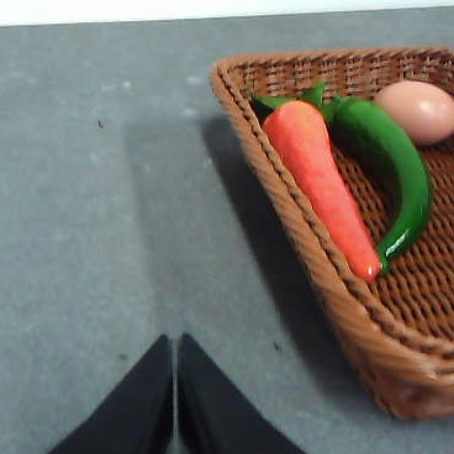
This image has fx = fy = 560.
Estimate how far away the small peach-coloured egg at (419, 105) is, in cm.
39.1
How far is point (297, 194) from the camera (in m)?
0.265
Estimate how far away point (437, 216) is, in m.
0.343
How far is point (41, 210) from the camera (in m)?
0.368
